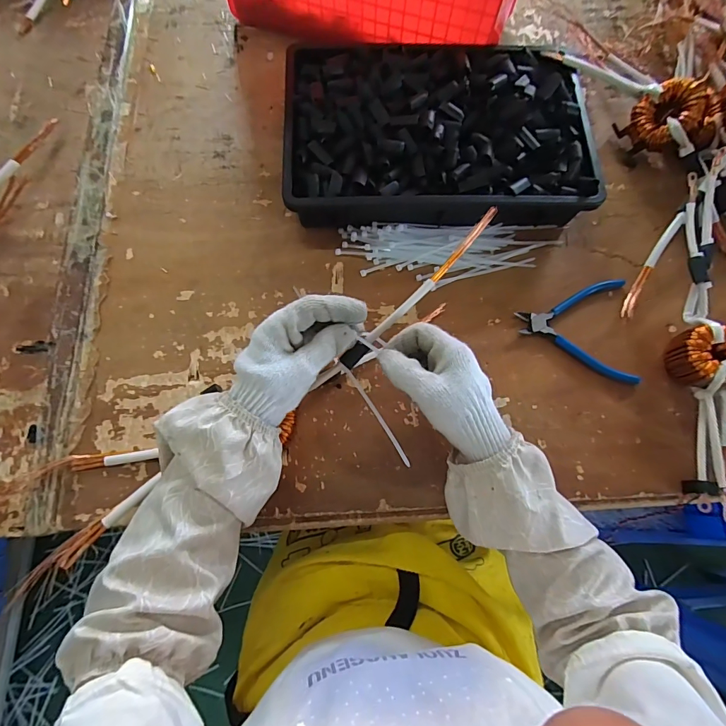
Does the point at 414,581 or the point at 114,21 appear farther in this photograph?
the point at 114,21

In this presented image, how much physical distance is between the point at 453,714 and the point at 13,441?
18.37 inches

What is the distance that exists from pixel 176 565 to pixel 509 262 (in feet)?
1.544

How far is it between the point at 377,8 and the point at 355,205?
0.960ft

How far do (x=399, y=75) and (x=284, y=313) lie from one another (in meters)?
0.362

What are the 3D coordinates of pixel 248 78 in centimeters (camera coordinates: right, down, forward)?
(-16.2, -40.4, 57.3)

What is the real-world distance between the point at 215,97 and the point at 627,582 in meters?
0.736

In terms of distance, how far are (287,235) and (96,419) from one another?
298mm

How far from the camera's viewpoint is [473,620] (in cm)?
43.6

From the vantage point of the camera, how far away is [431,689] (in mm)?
258

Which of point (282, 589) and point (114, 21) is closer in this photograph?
point (282, 589)

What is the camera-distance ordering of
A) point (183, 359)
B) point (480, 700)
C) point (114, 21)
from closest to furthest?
point (480, 700), point (183, 359), point (114, 21)

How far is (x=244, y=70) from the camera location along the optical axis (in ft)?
1.896

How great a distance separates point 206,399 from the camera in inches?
13.78

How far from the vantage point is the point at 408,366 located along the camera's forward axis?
1.129ft

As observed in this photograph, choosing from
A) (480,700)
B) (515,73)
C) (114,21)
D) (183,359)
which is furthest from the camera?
(114,21)

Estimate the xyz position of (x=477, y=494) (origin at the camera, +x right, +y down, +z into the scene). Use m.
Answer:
(0.097, 0.112, 0.344)

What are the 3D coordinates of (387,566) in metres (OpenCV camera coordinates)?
(0.027, 0.229, 0.453)

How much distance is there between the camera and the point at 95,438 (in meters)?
0.420

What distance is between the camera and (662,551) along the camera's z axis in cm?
106.1

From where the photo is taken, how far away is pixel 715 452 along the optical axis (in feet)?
1.356

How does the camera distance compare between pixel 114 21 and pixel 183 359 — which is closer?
pixel 183 359

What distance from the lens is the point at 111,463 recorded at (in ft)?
1.354
